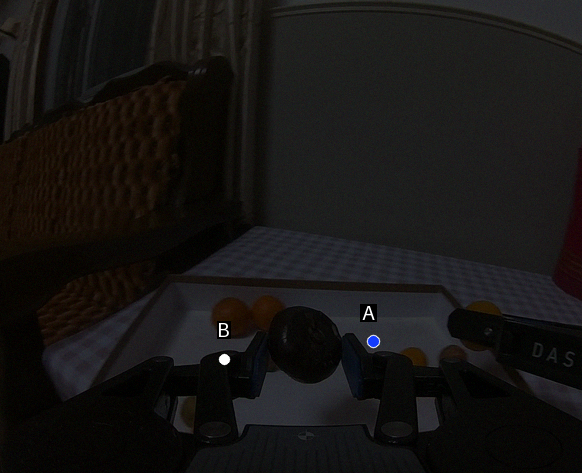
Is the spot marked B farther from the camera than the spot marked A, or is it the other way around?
the spot marked A
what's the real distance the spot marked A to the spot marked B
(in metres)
about 0.239 m
